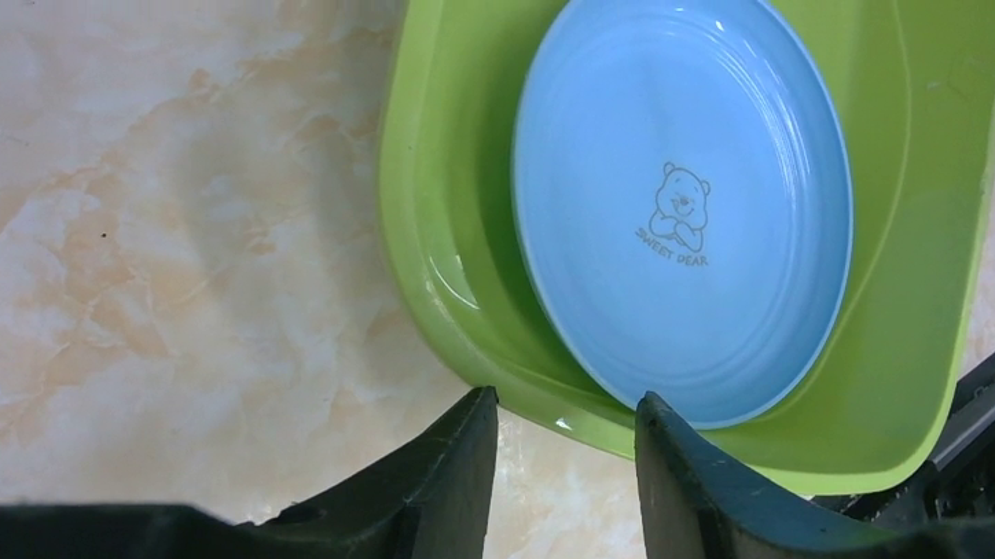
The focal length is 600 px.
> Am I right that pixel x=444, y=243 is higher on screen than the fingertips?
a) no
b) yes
b
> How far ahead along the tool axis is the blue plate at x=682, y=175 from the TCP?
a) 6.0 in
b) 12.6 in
a
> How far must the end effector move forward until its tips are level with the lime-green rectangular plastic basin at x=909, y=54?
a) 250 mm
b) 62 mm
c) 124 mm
a
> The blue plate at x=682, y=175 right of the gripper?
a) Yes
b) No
a
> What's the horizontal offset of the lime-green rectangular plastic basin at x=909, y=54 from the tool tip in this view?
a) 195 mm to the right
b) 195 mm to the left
a
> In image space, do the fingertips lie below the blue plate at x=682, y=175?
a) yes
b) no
a
